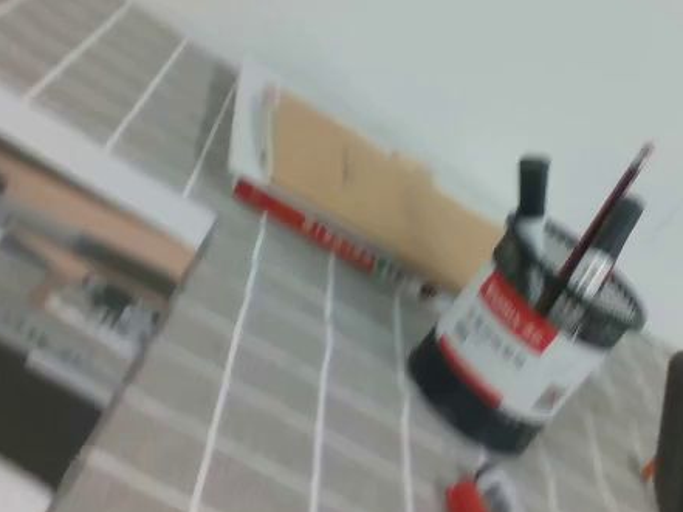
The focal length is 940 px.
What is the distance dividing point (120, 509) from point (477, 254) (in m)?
0.372

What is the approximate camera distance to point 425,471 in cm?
44.1

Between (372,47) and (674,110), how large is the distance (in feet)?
0.809

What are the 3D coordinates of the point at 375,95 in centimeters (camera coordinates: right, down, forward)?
(2.7, -13.0, 75.2)

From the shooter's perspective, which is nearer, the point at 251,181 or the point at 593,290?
the point at 593,290

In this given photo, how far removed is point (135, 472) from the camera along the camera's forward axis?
13.22 inches

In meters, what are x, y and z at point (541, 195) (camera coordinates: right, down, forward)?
(0.107, -0.032, 0.498)

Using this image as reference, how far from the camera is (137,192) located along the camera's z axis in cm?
48.9

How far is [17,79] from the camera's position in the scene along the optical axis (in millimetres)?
520

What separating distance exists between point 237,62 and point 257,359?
37.5 cm

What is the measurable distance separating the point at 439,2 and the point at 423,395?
0.349 meters

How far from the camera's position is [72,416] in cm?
33.4

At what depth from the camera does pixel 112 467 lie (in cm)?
33.1

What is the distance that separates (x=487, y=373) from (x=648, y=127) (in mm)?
360

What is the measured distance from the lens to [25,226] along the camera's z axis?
40.9cm

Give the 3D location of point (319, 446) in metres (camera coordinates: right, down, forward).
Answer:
(-0.009, 0.082, 0.410)

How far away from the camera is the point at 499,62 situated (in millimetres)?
732

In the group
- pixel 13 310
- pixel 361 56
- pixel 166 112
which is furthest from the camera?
pixel 361 56

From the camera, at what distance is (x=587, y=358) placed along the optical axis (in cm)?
47.1

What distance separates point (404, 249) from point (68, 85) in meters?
0.219

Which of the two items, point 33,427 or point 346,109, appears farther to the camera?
point 346,109

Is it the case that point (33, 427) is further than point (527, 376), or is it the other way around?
point (527, 376)

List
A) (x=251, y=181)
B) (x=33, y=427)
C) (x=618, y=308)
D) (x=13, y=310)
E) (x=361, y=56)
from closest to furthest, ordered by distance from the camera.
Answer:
(x=33, y=427) < (x=13, y=310) < (x=618, y=308) < (x=251, y=181) < (x=361, y=56)
